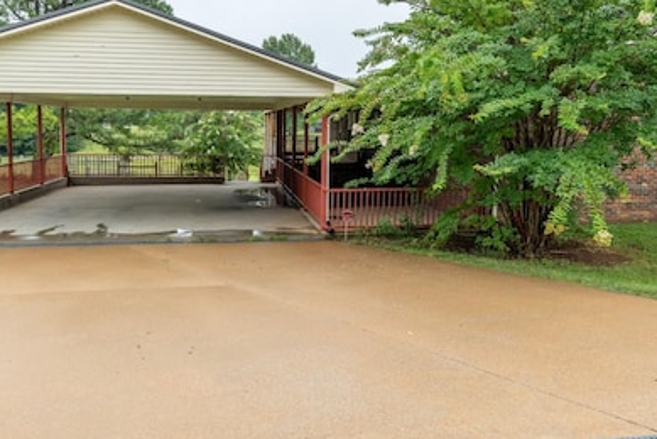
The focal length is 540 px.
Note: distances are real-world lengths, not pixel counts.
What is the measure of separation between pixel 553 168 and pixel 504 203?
1431 mm

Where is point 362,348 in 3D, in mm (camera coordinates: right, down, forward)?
(251, 975, 4288)

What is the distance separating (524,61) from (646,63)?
1348mm

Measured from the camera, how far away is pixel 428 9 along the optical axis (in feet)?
24.2

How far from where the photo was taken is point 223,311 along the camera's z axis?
5.18 meters

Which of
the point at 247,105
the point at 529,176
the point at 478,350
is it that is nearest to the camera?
the point at 478,350

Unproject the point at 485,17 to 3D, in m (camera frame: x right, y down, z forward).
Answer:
(1.98, -2.56, 6.71)

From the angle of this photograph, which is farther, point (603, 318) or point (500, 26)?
point (500, 26)

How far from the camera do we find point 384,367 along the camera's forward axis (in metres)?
3.94

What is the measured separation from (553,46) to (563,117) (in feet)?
2.72

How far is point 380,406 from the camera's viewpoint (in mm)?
3349

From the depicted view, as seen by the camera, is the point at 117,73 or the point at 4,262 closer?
the point at 4,262

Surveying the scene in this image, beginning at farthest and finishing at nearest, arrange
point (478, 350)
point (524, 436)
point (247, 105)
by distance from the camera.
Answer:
point (247, 105), point (478, 350), point (524, 436)

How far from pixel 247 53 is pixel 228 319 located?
5229 mm

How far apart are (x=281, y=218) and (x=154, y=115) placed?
12.2 metres

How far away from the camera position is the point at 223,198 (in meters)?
13.8

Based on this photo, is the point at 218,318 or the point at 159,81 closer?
the point at 218,318

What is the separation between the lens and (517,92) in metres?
6.23

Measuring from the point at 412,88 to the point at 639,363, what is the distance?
3.82 metres

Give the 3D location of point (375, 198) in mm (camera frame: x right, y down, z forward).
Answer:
(784, -375, 9162)

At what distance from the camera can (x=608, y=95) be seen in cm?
612

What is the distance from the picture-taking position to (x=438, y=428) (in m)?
3.11

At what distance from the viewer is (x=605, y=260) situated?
790 cm
